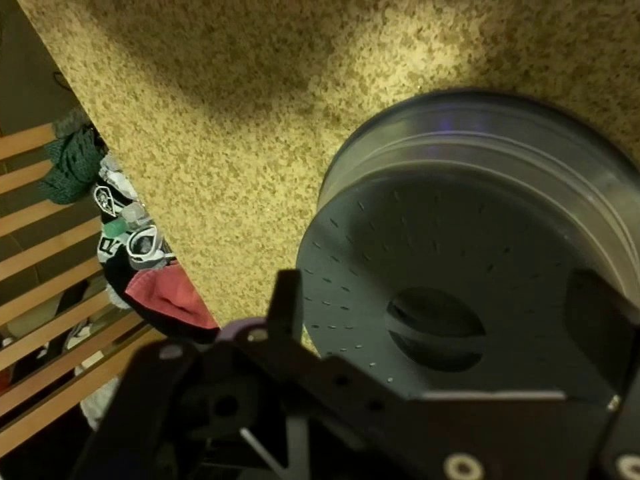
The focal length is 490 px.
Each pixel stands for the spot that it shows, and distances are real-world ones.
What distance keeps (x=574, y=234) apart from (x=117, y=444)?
223 mm

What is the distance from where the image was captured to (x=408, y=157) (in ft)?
0.90

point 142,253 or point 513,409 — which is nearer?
point 513,409

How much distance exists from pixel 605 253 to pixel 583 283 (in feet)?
0.38

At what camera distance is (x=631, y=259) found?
260 mm

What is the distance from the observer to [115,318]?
0.98 meters

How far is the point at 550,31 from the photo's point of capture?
270mm

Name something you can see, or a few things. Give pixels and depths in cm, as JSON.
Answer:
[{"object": "wooden chair", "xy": [15, 220], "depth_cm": 86.7}]

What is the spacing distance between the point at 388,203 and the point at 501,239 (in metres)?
0.07

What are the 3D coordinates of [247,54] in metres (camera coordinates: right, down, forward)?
(-0.056, -0.143, 0.381)

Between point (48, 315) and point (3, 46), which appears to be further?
point (3, 46)

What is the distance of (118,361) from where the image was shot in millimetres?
959

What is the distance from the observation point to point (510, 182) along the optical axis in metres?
0.24

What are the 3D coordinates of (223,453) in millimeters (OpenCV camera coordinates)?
(-156, 347, 805)

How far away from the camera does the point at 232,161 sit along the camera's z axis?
443 millimetres

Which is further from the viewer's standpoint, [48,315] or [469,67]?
[48,315]

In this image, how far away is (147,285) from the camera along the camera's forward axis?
0.80 m

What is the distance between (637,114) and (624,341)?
0.20m
